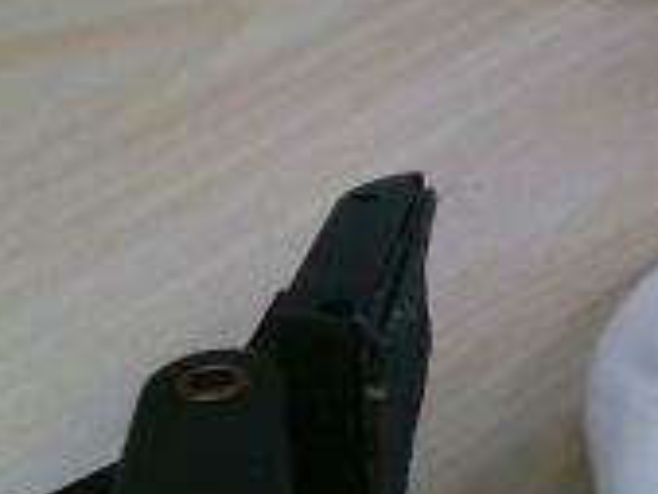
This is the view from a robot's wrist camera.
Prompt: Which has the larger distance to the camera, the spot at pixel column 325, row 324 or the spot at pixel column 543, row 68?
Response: The spot at pixel column 543, row 68.

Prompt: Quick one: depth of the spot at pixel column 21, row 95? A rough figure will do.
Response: 7 in.

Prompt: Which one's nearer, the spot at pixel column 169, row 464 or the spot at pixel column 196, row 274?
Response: The spot at pixel column 169, row 464.

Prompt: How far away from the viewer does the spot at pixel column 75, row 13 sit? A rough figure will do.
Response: 7 in.

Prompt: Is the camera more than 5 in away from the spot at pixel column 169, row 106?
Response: Yes.

